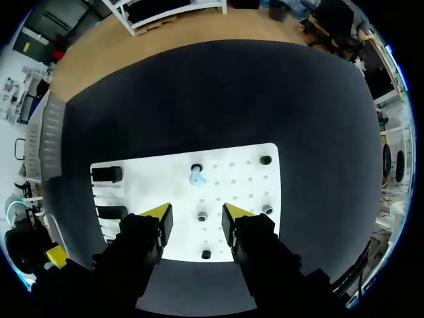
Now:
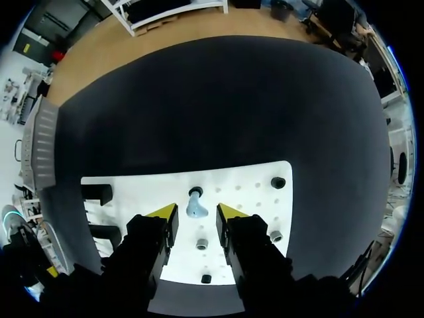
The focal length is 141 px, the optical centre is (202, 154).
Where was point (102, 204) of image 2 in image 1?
[112, 184]
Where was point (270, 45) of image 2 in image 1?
[261, 46]
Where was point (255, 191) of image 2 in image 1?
[246, 167]
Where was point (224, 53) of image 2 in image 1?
[220, 54]
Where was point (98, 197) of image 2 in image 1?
[110, 177]
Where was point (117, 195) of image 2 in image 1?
[126, 175]
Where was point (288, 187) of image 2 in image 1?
[275, 164]
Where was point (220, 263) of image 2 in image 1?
[219, 237]
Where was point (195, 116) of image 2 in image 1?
[196, 107]
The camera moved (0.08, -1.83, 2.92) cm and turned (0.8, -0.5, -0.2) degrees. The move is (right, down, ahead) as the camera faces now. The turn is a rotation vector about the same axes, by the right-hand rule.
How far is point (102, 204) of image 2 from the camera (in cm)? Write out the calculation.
Same point in image 1: (112, 184)
Lens distortion: too large to triangulate
Estimated depth ≈ 11.8 cm
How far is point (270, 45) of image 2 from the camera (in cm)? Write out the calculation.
Same point in image 1: (261, 46)
Lens distortion: too large to triangulate
Estimated depth ≈ 13.9 cm
